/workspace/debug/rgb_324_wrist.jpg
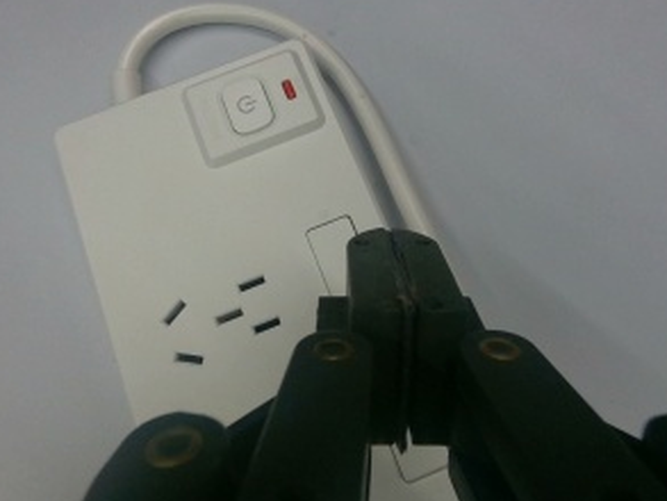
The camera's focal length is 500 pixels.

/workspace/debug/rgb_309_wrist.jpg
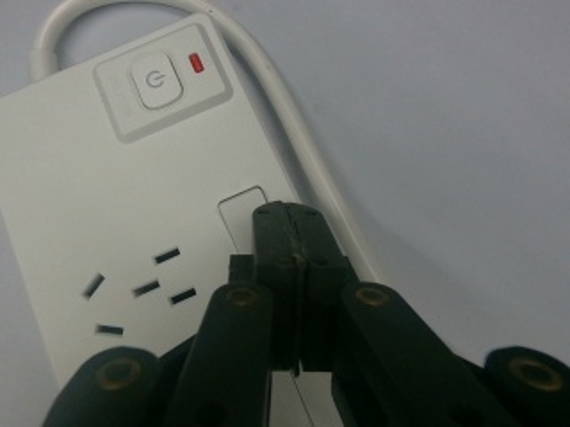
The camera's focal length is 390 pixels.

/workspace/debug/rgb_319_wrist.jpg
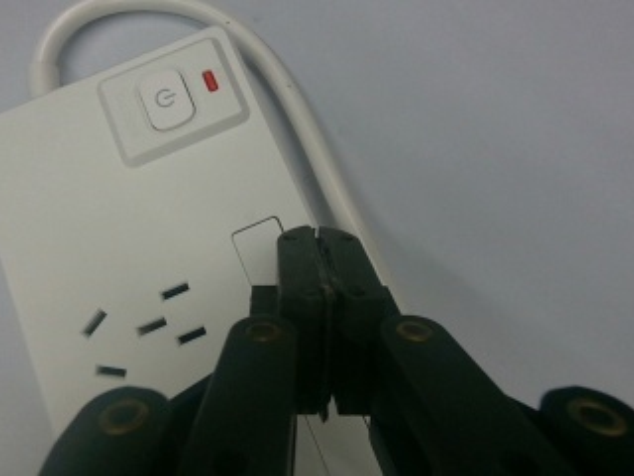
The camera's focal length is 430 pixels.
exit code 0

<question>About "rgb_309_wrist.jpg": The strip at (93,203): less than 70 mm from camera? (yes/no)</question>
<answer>No.</answer>
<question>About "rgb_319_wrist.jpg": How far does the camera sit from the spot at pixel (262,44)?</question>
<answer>The estimated depth of the spot at pixel (262,44) from the camera is 149 mm.</answer>
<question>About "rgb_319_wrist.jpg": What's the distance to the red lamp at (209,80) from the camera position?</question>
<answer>The red lamp at (209,80) sits 121 mm from the camera.</answer>
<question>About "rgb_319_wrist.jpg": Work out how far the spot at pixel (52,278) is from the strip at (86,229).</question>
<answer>Going straight from the spot at pixel (52,278) to the strip at (86,229) covers 16 mm.</answer>
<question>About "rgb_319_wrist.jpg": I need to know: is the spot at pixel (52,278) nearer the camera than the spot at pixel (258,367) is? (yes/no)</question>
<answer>No.</answer>
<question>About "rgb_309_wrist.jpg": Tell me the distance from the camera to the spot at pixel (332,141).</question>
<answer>The depth of the spot at pixel (332,141) is 144 mm.</answer>
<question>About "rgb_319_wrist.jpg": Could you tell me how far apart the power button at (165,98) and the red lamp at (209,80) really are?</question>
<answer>The real-world distance between the power button at (165,98) and the red lamp at (209,80) is approximately 13 mm.</answer>
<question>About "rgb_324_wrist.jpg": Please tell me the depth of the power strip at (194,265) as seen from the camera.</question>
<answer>Relative to the camera, the power strip at (194,265) sits at a depth of 143 mm.</answer>
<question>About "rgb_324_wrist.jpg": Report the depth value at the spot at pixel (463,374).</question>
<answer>Looking through the camera, the spot at pixel (463,374) is about 69 mm away.</answer>
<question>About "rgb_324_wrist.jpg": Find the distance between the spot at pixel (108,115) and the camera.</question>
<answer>Along the camera's viewing axis, the spot at pixel (108,115) is 156 mm out.</answer>
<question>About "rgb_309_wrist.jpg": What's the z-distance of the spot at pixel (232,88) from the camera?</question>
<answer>Seen from the camera, the spot at pixel (232,88) lies at a depth of 119 mm.</answer>
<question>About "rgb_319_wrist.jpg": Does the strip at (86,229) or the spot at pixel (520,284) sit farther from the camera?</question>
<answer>Of the strip at (86,229) and the spot at pixel (520,284), the one with the larger depth is the spot at pixel (520,284).</answer>
